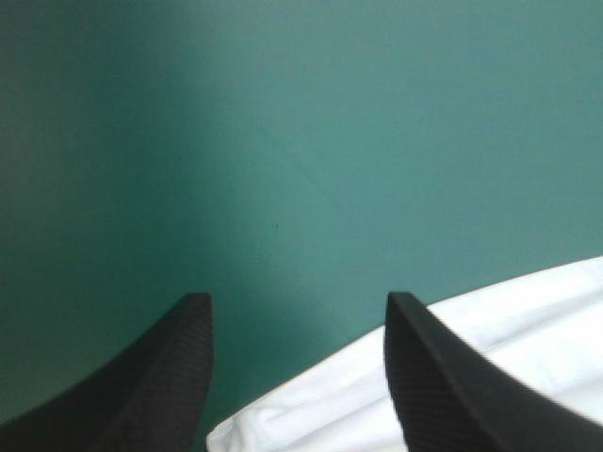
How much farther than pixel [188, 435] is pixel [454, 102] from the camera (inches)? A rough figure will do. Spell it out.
Seven inches.
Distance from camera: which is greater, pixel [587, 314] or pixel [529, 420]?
Pixel [587, 314].
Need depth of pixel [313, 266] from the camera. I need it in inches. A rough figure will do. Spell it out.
Ten inches.
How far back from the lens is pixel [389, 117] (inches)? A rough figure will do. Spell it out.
Eleven inches.
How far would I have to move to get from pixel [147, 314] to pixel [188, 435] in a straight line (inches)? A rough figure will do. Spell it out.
Six inches.
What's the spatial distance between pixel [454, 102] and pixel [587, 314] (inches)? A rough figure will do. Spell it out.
Six inches.
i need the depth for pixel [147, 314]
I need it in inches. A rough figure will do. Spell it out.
Ten inches.
